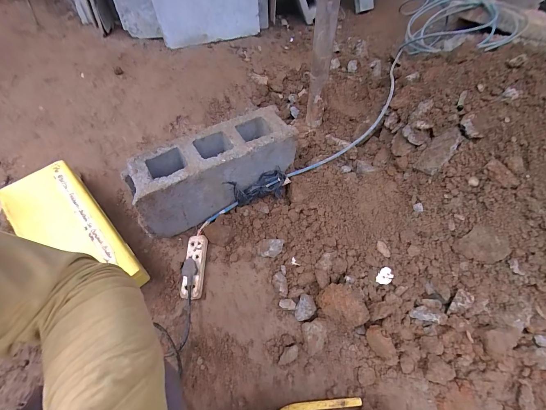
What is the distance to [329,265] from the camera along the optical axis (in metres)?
0.621

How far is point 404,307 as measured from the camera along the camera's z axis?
0.575m

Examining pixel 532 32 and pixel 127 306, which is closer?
pixel 127 306

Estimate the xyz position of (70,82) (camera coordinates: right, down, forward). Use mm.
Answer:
(-730, -440, 986)

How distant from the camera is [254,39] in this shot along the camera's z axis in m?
1.184

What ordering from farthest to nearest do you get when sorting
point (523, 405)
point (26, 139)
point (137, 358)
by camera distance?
point (26, 139) → point (523, 405) → point (137, 358)

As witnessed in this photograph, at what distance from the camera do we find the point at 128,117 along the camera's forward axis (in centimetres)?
91.7

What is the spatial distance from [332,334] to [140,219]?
478 mm

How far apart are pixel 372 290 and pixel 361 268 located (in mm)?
50

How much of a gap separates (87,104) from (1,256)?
92.2 cm

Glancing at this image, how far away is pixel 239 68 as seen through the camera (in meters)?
1.053

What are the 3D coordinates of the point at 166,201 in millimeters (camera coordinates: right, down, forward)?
(-225, -6, 582)

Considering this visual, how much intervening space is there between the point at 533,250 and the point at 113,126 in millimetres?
1128

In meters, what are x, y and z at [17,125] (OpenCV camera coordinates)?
(-0.806, -0.250, 0.865)

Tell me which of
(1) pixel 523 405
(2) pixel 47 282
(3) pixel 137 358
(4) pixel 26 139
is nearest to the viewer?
(3) pixel 137 358

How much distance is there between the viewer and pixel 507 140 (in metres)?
0.568

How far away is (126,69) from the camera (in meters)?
1.077

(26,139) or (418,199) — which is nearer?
(418,199)

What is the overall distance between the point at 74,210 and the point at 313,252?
0.558 metres

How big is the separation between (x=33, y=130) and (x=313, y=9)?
120.5 cm

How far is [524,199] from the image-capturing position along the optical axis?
52.3cm

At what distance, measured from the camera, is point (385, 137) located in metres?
0.765

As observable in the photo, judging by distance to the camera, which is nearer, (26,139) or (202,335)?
(202,335)
